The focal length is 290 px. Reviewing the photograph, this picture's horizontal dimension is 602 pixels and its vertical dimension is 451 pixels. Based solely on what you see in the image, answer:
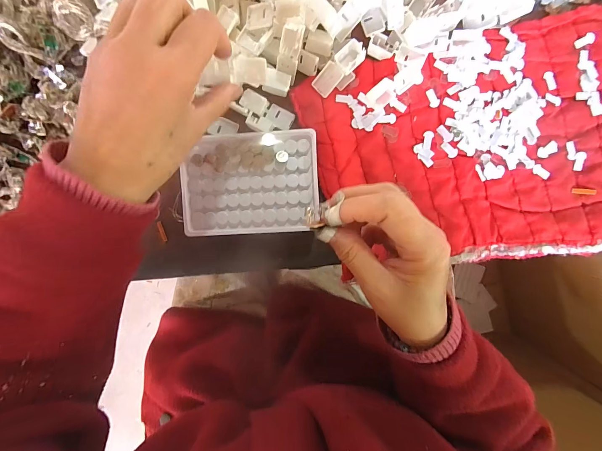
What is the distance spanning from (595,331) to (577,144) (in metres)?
0.642

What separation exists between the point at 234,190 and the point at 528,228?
288 mm

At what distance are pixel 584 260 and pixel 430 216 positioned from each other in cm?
64.6

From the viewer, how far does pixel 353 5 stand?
0.270 m

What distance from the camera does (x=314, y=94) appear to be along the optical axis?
286mm

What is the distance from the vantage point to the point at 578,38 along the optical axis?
0.277 metres

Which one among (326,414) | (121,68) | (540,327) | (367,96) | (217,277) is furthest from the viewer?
(540,327)

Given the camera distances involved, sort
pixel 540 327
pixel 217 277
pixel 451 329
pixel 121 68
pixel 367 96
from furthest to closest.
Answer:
pixel 540 327 > pixel 217 277 > pixel 367 96 > pixel 451 329 > pixel 121 68

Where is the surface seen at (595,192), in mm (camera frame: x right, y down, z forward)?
(284, -32, 283)

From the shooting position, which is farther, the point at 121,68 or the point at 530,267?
the point at 530,267

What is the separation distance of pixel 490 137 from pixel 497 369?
0.208 metres

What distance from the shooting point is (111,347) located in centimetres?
27.8

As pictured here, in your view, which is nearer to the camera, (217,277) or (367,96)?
(367,96)

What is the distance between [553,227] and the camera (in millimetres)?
286

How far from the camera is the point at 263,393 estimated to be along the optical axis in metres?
0.348

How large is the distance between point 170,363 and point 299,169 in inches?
12.29

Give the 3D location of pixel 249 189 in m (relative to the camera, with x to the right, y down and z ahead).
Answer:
(-0.049, -0.034, 0.282)

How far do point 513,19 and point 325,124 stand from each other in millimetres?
201

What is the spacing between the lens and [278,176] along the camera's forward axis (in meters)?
0.281

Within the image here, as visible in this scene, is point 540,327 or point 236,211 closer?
point 236,211

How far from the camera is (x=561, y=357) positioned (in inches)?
30.27

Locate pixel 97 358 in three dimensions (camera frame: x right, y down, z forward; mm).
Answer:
(-179, 117, 258)

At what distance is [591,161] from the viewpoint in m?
0.284
